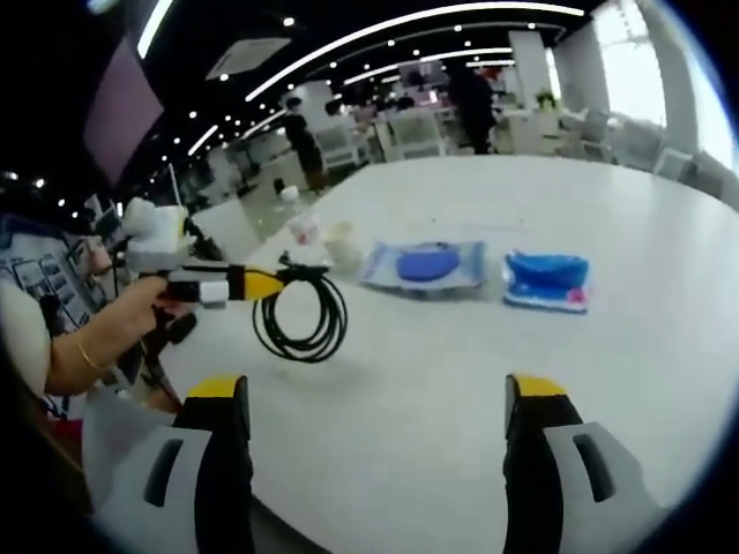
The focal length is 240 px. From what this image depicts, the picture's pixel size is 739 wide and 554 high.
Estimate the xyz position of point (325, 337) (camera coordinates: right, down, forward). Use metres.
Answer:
(-0.053, 0.071, 0.257)

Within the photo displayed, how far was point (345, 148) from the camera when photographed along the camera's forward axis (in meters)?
2.720

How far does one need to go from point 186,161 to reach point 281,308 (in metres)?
5.756

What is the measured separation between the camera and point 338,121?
2.573 m

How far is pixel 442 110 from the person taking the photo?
245.8 cm

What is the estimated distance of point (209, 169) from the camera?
13.980 ft

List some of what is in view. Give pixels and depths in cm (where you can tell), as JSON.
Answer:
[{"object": "coiled black cable", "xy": [303, 314]}, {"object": "white counter", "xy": [462, 392], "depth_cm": 22.6}]

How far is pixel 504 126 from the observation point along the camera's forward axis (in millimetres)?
2168

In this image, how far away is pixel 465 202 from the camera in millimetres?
563

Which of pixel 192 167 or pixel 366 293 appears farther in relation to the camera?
pixel 192 167

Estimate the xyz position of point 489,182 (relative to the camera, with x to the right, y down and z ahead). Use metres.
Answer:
(0.335, -0.262, 0.624)

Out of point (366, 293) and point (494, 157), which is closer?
point (366, 293)

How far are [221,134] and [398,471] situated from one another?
20.499 ft

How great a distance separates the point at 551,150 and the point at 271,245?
10.120ft

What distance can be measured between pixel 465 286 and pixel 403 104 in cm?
272.2

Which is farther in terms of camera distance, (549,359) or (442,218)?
(442,218)

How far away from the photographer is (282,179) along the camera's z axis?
4772 millimetres

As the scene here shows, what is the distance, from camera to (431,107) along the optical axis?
254.9cm
